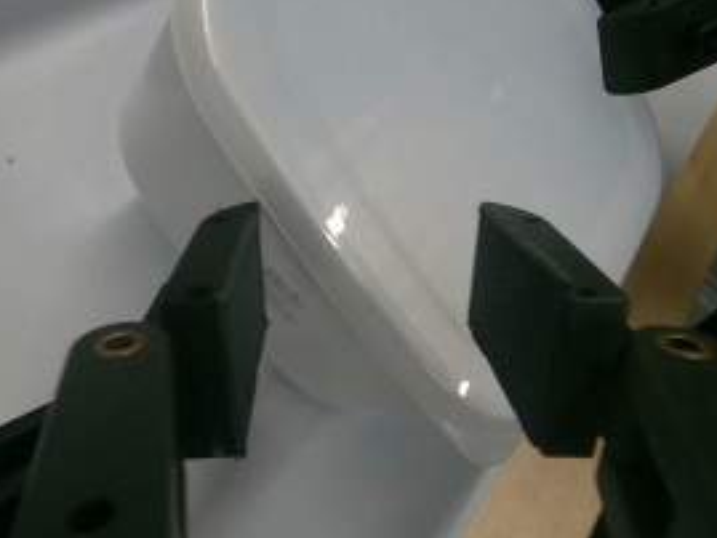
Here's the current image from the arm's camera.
I need to know: is pixel x=329, y=241 over 60 mm from the camera?
Answer:
Yes.
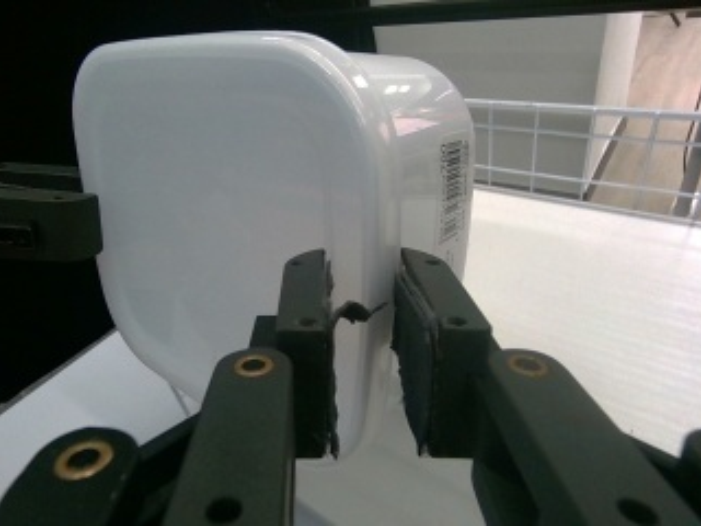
I need to know: is pixel x=187, y=77 over 59 mm from the camera?
Answer:
Yes.
